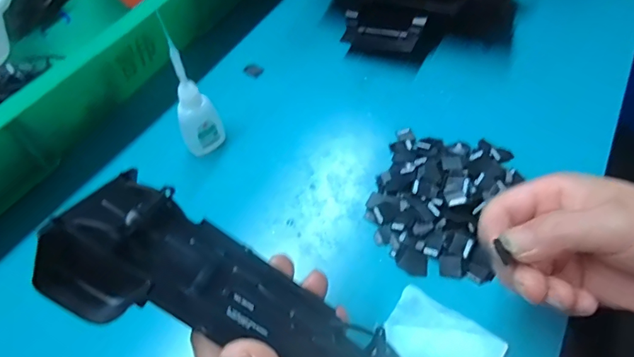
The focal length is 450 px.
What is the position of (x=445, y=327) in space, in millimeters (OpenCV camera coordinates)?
(82, 95, 287)

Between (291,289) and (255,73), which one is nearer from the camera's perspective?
(291,289)

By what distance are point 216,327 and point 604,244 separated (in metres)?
0.186

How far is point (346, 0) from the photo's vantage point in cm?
45.1

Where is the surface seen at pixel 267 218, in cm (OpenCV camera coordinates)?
(-3.8, 3.1, 34.7)

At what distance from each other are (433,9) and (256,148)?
21.4 centimetres

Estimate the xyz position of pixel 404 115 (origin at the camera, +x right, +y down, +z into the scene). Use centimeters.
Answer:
(8.0, -5.8, 41.1)

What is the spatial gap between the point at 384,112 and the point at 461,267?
15.9 cm

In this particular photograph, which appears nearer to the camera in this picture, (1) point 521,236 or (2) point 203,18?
(1) point 521,236

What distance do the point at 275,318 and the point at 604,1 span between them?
21.25 inches

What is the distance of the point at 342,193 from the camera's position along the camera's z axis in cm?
35.6

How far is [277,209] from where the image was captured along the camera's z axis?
0.351 meters

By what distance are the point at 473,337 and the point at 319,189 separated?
6.02 inches

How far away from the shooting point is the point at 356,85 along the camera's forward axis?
424mm

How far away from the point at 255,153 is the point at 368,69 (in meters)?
0.138

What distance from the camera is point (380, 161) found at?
369 mm

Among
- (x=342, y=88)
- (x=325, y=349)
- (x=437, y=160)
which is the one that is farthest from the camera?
(x=342, y=88)

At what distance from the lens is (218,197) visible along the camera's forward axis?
1.180 feet

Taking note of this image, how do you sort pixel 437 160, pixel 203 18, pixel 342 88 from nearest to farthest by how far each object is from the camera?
pixel 437 160 → pixel 342 88 → pixel 203 18

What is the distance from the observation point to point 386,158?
0.370m

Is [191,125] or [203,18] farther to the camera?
[203,18]

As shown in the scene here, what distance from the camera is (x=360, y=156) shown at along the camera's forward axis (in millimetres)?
377

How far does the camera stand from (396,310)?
29.6 cm
